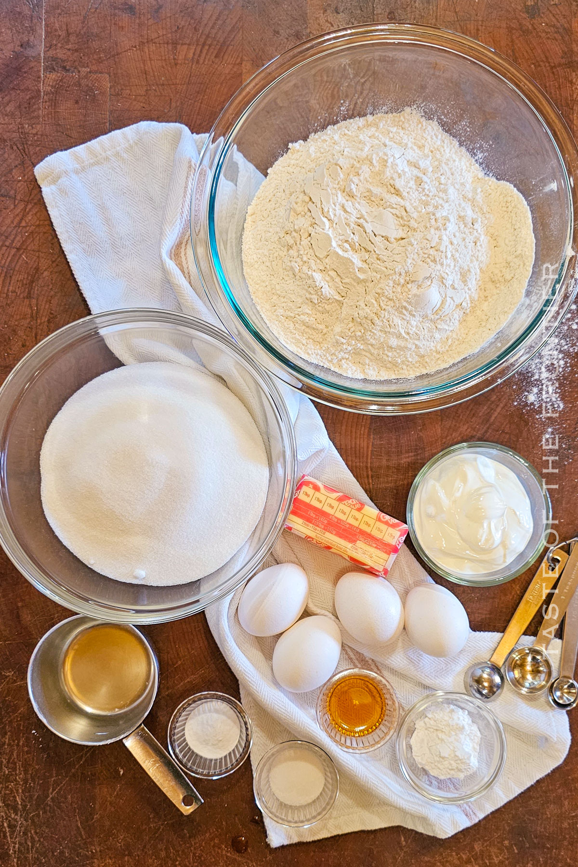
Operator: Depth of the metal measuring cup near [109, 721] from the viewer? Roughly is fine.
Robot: Roughly 58 centimetres.
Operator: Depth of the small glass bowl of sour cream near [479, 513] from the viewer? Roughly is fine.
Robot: Roughly 57 centimetres.
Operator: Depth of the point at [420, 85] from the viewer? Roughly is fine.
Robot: Roughly 54 centimetres.
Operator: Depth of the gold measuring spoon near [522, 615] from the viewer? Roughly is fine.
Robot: Roughly 59 centimetres.
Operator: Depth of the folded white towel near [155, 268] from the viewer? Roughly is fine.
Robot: Roughly 58 centimetres.
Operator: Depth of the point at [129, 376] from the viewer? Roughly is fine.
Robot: Roughly 54 centimetres.
